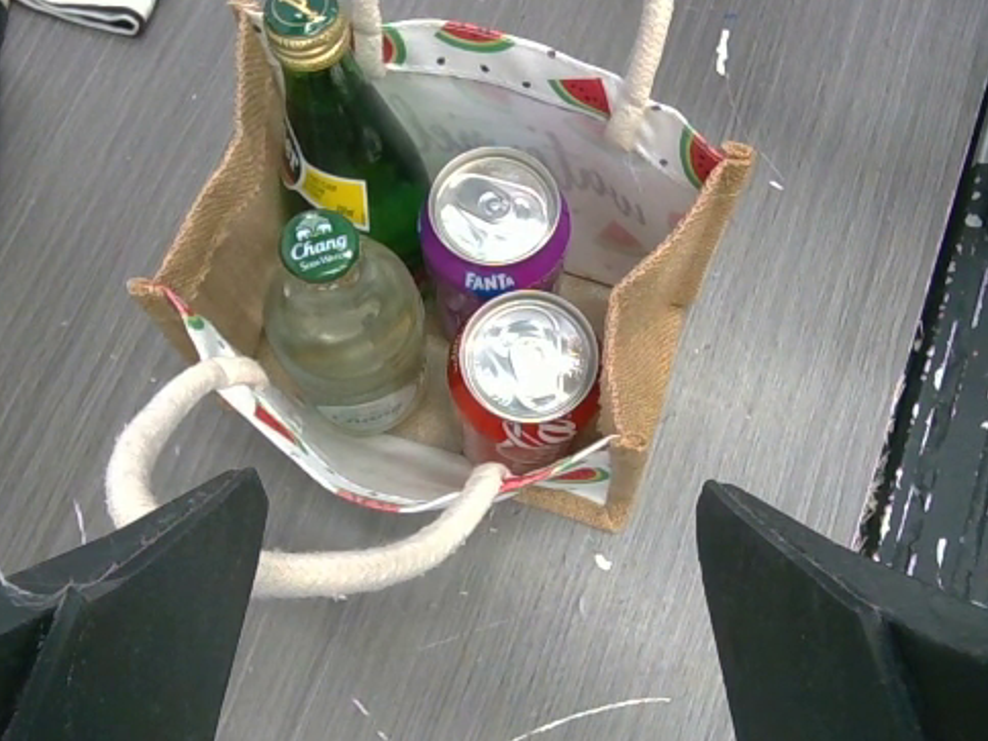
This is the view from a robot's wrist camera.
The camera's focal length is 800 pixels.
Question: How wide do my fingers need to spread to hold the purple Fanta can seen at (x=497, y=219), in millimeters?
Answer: Just about 61 millimeters.

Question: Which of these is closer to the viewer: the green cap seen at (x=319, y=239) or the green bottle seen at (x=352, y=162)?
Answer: The green cap is closest.

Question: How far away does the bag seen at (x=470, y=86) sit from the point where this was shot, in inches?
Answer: It's roughly 13 inches from the lens.

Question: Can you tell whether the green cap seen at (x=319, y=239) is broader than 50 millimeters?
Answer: no

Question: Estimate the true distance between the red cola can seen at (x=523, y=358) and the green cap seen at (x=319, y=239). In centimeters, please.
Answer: Best guess: 9 centimeters.

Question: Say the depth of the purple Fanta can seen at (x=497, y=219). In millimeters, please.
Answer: It's 324 millimeters away.

